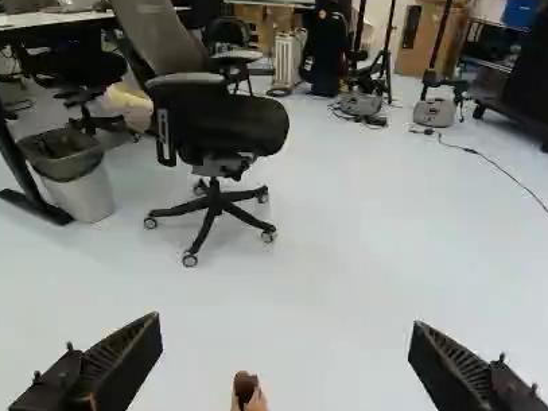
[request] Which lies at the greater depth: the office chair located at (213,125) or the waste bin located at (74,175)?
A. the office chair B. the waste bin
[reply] B. the waste bin
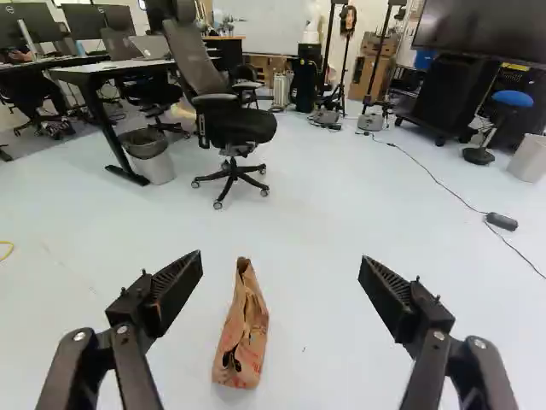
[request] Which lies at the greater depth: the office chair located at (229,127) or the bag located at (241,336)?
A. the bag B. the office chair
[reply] B. the office chair
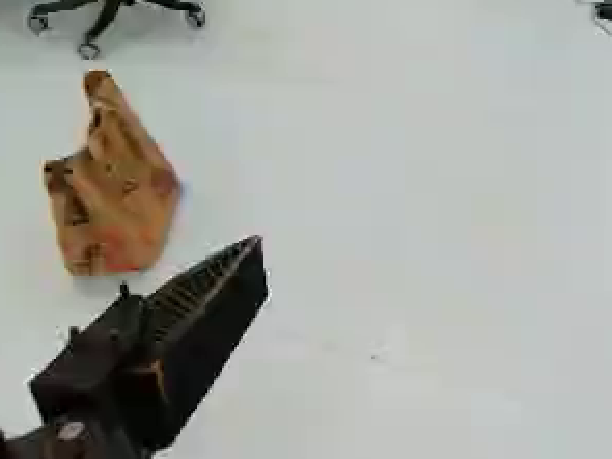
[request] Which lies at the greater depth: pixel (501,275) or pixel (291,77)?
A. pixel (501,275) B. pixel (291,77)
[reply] B. pixel (291,77)
